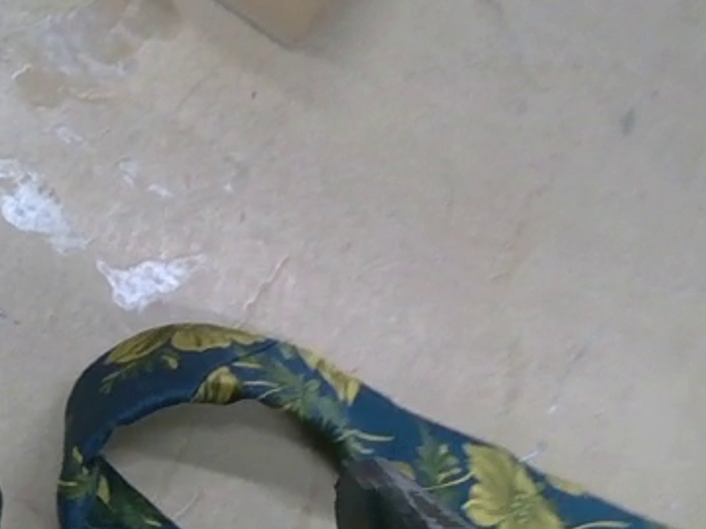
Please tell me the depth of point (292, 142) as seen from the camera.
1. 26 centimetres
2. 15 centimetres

1

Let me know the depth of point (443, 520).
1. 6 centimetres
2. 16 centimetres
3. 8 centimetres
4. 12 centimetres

4

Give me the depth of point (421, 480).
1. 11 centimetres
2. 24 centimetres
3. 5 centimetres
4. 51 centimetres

2

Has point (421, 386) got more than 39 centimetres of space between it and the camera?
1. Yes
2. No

2

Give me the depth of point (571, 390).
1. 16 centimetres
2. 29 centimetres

2

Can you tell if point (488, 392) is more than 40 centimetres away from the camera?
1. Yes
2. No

2

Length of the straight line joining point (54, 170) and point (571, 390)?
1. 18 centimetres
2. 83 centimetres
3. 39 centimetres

1

